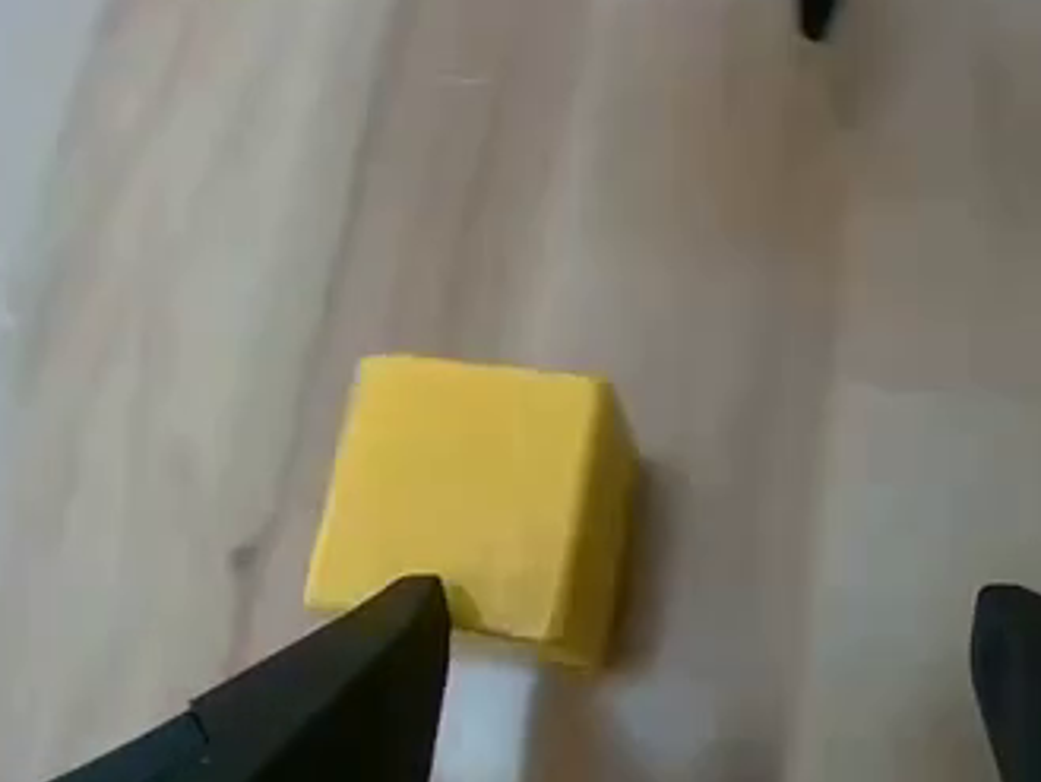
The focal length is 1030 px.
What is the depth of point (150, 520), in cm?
14.8
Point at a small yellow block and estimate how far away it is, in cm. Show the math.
Location: (482, 466)
Endpoints: (455, 620), (510, 369)
Size in the image = √((510 - 455)² + (620 - 369)²) = 257 px
Physical size ≈ 2.8 cm
Distance from the camera = focal length × physical size / size in the image = 1030 × 2.8 / 257 = 11.2 cm
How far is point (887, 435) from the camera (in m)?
0.137
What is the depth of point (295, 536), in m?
0.144
